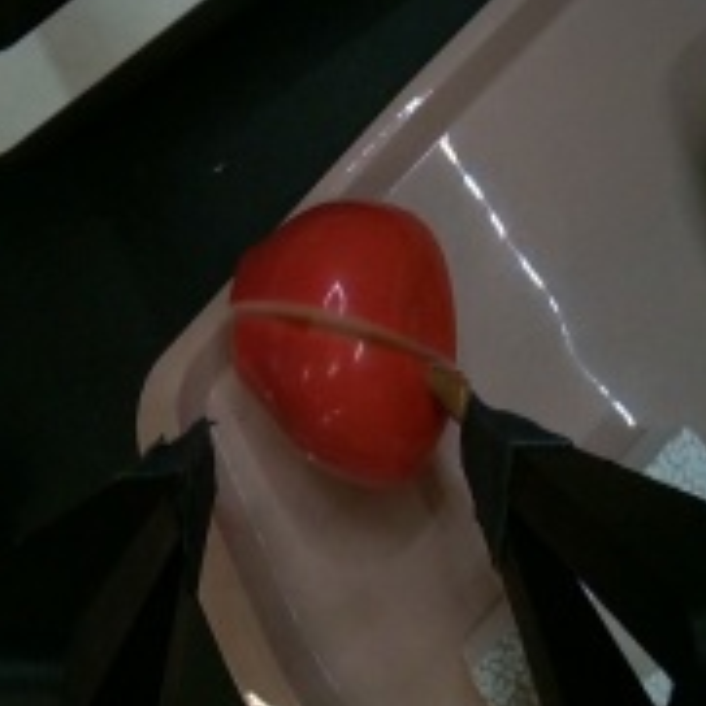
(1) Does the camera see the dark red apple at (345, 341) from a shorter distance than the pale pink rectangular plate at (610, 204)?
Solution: yep
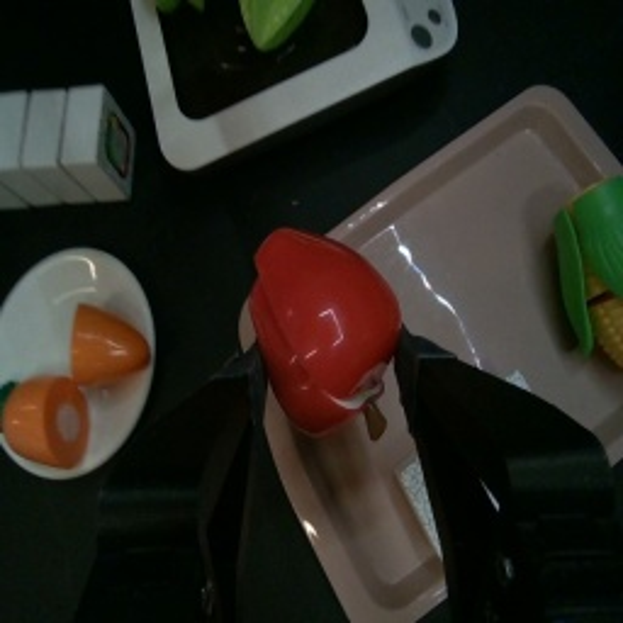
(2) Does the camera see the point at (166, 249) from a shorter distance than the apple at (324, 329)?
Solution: nope
